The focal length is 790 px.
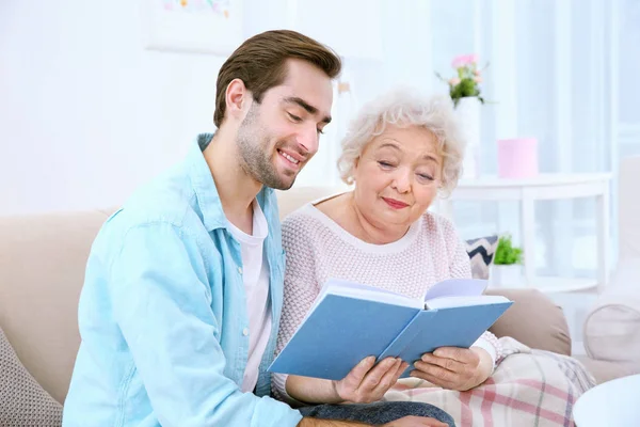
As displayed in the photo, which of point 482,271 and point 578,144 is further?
point 578,144

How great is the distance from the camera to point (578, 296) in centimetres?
403

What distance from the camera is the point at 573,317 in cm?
389

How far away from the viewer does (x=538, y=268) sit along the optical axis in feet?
13.2

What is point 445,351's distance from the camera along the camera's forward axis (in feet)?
4.75

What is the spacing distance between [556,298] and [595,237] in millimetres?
366

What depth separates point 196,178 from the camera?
138cm

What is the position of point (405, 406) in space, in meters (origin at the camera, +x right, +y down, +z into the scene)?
(0.17, 0.37, 1.53)

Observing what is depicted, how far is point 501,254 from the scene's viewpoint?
325 cm

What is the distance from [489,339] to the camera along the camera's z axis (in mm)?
1811

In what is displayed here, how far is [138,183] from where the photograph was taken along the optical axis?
115 inches

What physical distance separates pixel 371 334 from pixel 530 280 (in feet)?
6.55

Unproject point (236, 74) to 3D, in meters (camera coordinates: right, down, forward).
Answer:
(-0.16, -0.26, 1.48)

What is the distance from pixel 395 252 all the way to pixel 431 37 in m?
2.49

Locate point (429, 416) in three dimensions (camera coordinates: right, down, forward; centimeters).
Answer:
(21, 39, 151)

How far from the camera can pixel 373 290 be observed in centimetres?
124

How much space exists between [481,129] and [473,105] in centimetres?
89

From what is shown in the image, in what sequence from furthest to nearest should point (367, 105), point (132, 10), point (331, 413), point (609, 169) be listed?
point (609, 169), point (132, 10), point (367, 105), point (331, 413)

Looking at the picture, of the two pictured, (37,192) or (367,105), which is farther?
(37,192)

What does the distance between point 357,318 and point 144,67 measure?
1.97 metres

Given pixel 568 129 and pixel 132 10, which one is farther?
pixel 568 129

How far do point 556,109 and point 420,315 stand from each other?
9.56 feet

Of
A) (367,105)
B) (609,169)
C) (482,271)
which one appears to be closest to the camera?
(367,105)
